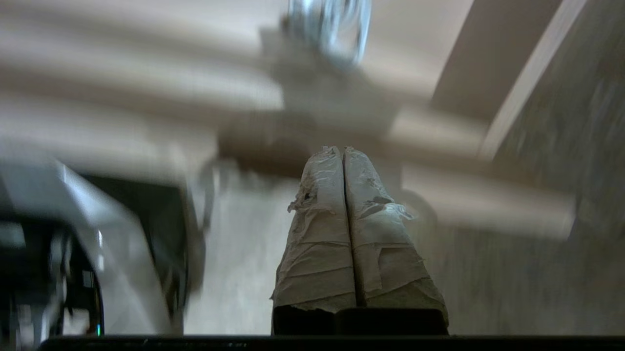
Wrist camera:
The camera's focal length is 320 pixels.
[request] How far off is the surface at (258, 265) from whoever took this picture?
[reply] 35.0 inches
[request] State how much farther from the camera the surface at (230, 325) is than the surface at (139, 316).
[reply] 15.1 inches
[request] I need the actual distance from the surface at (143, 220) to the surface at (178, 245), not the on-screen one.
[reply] 5.5 inches
